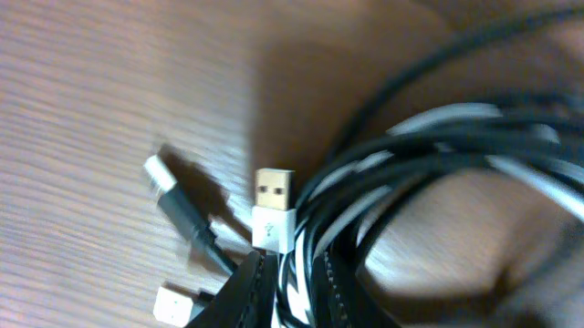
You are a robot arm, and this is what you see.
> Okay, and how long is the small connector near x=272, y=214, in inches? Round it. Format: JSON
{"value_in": 1}
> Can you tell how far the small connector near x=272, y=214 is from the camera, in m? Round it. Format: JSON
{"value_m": 0.09}
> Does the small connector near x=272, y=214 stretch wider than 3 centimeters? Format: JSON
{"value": false}
